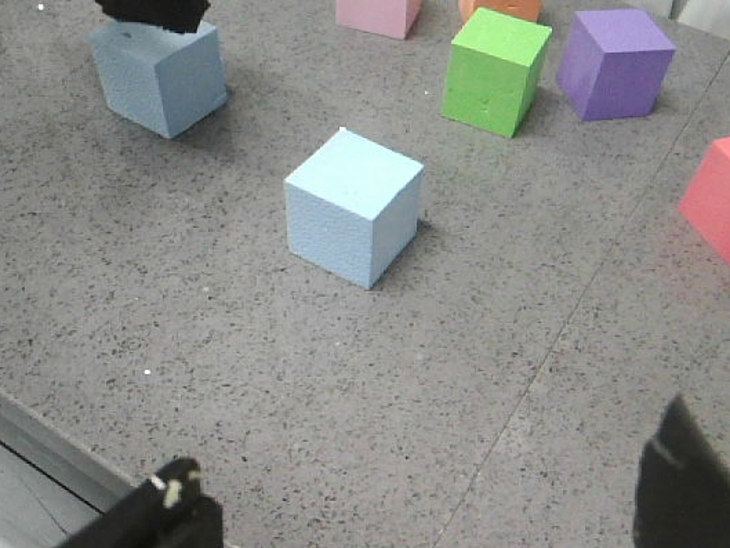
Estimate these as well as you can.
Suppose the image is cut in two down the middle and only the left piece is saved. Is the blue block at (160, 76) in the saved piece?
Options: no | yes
yes
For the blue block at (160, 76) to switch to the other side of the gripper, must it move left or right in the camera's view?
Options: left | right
right
